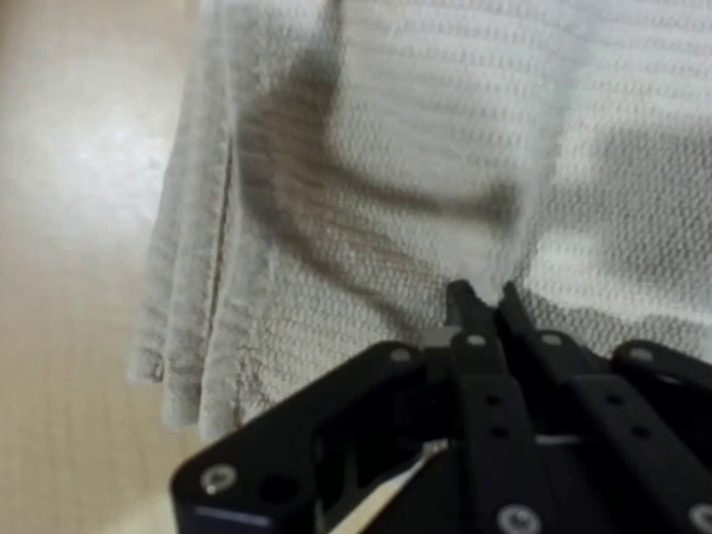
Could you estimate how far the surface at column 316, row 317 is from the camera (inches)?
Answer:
6.8 in
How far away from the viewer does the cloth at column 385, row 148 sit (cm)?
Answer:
16.3 cm
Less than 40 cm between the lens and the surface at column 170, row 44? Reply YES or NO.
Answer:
YES
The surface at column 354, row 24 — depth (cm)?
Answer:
15.8 cm
